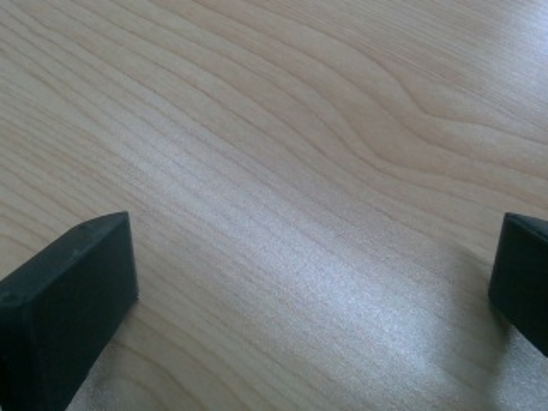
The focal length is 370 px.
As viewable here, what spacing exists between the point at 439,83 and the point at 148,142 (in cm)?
10.2

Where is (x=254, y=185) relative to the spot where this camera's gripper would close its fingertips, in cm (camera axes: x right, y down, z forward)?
(-1.6, -1.2, 0.0)

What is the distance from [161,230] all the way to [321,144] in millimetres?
55

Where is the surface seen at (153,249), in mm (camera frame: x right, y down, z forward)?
(-34, 12, 104)

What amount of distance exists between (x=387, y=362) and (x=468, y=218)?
4.8 cm

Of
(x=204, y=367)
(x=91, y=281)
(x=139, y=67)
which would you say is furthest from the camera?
(x=139, y=67)

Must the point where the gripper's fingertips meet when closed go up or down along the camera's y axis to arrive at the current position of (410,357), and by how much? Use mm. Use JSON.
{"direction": "down", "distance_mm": 31}

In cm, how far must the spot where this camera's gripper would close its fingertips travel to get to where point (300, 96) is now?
4.7

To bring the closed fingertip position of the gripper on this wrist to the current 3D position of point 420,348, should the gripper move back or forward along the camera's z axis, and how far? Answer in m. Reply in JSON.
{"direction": "back", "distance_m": 0.020}

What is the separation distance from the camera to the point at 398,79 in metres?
0.131

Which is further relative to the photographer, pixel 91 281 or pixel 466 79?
pixel 466 79

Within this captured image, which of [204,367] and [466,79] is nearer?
[204,367]

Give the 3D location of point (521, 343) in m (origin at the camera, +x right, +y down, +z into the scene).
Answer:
(0.062, 0.035, 0.092)

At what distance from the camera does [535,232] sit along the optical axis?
7.2 cm

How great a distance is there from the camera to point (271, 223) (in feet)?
0.351

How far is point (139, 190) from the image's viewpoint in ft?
0.369

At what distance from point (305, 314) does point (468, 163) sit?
0.070 m

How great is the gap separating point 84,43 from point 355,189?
11.6cm

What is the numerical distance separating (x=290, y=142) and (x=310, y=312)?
0.175 feet

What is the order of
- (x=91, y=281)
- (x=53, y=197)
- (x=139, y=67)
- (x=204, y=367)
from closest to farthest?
(x=91, y=281)
(x=204, y=367)
(x=53, y=197)
(x=139, y=67)

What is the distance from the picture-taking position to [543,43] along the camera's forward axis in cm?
13.8

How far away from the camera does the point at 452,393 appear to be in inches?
3.45

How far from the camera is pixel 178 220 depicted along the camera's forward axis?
10.8 centimetres

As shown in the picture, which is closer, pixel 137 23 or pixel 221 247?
pixel 221 247

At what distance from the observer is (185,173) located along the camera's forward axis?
0.115 meters

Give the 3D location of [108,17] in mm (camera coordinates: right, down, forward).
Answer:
(-66, -75, 148)

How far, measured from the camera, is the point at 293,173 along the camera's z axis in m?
0.114
